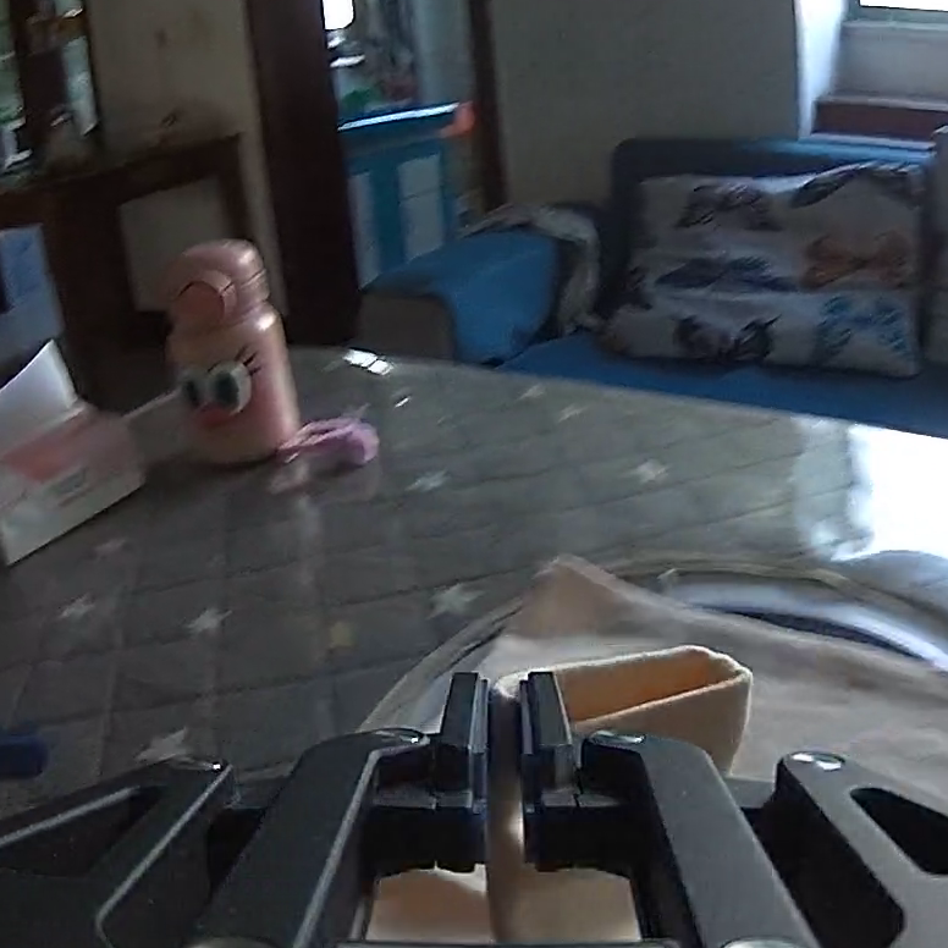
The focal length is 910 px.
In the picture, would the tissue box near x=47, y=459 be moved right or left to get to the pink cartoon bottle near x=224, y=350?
Right
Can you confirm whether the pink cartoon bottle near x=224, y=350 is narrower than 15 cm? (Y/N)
Y
